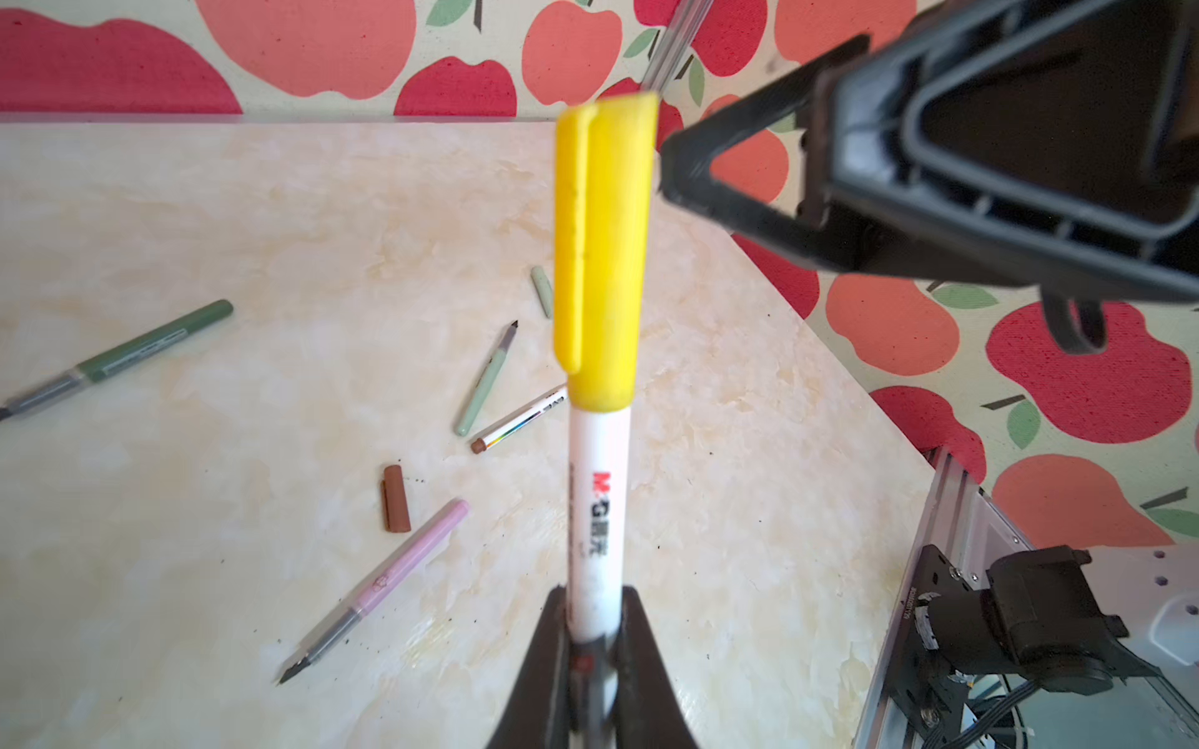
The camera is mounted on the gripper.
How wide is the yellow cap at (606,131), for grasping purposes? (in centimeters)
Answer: About 1.3 centimeters
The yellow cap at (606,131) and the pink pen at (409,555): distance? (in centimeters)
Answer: About 27.6 centimeters
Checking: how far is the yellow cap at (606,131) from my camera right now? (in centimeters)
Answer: About 5.5 centimeters
